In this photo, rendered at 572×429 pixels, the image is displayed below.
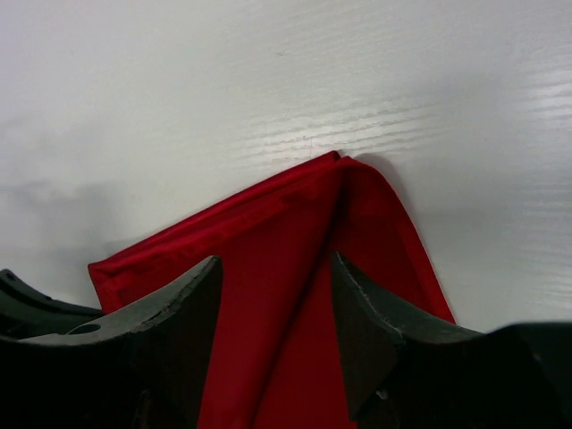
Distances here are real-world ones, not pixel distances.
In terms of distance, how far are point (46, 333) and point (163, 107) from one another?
172mm

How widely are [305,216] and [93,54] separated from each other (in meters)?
0.200

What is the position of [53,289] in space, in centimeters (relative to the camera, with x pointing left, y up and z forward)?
(25.3, -7.8, 37.7)

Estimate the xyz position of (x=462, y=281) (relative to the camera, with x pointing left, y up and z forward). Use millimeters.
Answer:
(-82, -30, 166)

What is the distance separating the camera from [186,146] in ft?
0.754

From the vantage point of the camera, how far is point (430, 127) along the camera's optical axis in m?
0.156

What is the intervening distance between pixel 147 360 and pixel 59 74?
0.297 metres

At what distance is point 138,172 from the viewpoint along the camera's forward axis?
0.260 meters

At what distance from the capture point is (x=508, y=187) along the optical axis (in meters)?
0.147

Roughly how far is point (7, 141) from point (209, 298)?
0.355m

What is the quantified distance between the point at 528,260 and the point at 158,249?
0.729ft

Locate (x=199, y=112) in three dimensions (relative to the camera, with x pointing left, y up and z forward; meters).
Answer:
(0.054, 0.065, 0.217)

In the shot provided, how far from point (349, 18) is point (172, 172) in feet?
0.486

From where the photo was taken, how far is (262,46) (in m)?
0.186

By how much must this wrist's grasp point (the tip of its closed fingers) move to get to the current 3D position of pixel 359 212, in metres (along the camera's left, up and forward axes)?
(-0.042, 0.022, 0.032)

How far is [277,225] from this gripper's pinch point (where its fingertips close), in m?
0.058

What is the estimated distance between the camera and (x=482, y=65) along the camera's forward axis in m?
0.141

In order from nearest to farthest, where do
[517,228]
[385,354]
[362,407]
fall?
[385,354] → [362,407] → [517,228]

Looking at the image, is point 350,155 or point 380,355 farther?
point 350,155

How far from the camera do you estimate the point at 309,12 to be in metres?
0.169

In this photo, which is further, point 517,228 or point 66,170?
point 66,170

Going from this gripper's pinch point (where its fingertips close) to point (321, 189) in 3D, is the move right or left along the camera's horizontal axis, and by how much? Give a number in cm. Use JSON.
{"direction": "right", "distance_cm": 2.3}

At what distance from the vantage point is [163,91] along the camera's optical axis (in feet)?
0.748

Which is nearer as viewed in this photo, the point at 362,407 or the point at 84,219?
the point at 362,407

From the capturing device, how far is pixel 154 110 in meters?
0.236

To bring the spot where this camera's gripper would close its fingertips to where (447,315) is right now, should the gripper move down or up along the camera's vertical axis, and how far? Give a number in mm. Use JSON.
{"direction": "down", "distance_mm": 29}

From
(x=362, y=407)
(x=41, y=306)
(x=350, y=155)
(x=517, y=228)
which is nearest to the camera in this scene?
(x=362, y=407)
